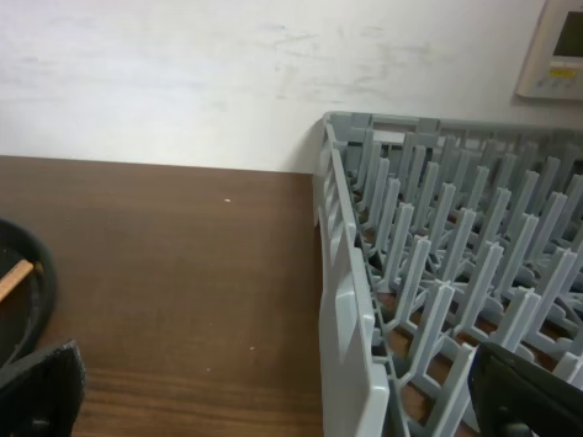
Which lateral direction decreases the gripper's distance from the shallow black tray near column 5, row 336?
Options: right | left
left
If we drive the gripper forward 8 cm, do the fingertips go past the point where they'd be even with the shallow black tray near column 5, row 336?
Options: No | Yes
No
